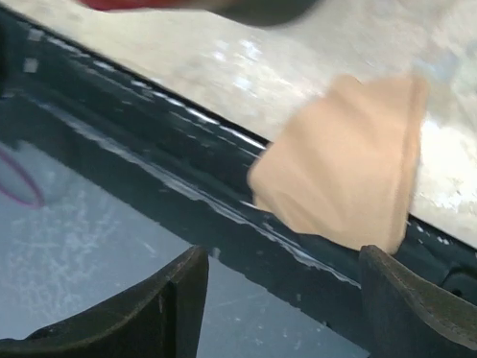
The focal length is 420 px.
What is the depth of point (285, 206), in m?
0.291
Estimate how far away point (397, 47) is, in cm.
23.3
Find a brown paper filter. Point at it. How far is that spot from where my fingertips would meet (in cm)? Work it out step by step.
Where the fingertips would meet: at (282, 253), depth ~ 15.0 cm
Brown paper filter: at (331, 177), depth ~ 27.6 cm
Forward = object depth - fingertip depth = 27.6 - 15.0 = 12.6 cm
Right of the fingertips ~ 3.1 cm
Down from the fingertips ~ -3.7 cm
Total distance = sqrt(forward**2 + right**2 + down**2) = sqrt(12.6**2 + 3.1**2 + (-3.7)**2) = 13.5 cm
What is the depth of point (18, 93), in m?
0.373
